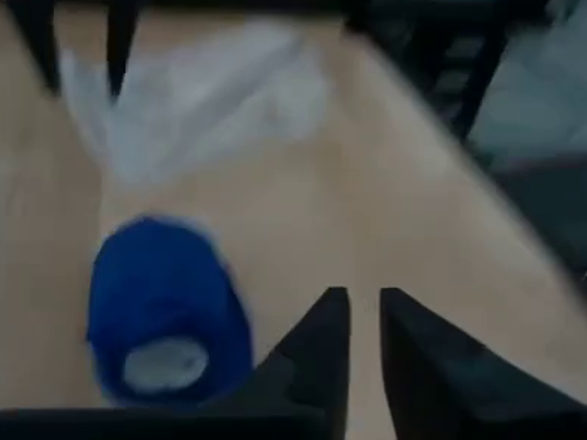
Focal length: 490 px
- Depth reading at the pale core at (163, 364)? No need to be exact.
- 17 cm
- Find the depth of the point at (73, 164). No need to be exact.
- 29 cm
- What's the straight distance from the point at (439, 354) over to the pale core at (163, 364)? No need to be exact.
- 12 cm
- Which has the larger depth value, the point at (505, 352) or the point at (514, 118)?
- the point at (514, 118)
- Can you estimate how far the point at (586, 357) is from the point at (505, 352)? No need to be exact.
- 4 cm
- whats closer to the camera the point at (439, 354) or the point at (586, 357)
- the point at (439, 354)
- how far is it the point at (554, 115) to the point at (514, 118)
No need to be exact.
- 23 cm
